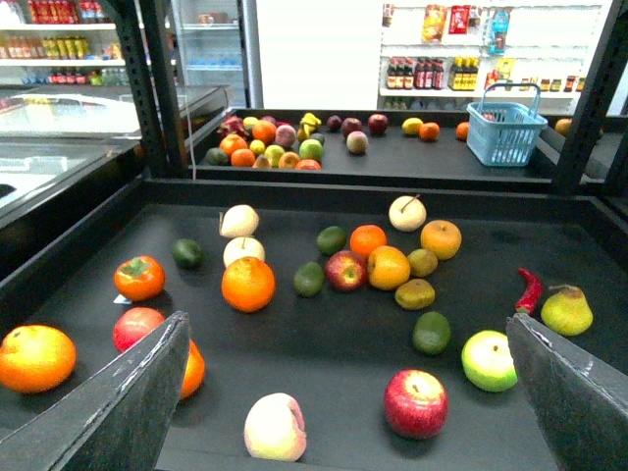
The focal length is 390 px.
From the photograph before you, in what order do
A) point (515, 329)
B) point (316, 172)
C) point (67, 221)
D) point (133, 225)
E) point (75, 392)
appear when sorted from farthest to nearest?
point (316, 172), point (133, 225), point (67, 221), point (515, 329), point (75, 392)

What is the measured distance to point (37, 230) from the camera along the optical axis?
30.22 inches

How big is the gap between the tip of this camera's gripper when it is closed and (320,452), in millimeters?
471

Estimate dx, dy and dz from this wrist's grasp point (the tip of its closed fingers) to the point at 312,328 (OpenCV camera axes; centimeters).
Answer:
(-1.1, 13.2, 58.7)

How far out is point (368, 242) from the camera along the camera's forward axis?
0.84m

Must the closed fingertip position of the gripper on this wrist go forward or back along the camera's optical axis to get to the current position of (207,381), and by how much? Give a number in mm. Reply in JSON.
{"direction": "forward", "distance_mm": 493}

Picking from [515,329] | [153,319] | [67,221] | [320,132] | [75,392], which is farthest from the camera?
[320,132]

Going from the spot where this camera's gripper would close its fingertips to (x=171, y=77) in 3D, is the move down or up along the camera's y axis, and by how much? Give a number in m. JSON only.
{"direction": "up", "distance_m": 0.458}

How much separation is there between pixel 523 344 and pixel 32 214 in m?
0.90

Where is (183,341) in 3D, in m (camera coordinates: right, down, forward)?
(-0.032, 0.025, 0.095)

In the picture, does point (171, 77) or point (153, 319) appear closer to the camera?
point (153, 319)

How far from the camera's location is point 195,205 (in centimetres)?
108.5

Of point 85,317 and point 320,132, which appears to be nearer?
point 85,317

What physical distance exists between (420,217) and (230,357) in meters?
0.59

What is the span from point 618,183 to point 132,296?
1.27m

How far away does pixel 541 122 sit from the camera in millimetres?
1372

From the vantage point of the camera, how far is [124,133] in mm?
1141

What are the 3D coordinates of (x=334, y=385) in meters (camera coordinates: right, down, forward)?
(0.030, 0.218, 0.586)

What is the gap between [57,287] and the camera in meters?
0.78

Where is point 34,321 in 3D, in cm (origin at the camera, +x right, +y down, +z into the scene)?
(-50.8, 14.8, 70.4)

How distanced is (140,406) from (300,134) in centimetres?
167.9

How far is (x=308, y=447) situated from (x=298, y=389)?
0.09 m

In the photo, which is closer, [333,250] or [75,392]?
[75,392]

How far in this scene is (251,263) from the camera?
699 mm

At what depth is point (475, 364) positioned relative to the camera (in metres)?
0.57

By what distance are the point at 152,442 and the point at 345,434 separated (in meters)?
0.49

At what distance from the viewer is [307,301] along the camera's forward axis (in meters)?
0.74
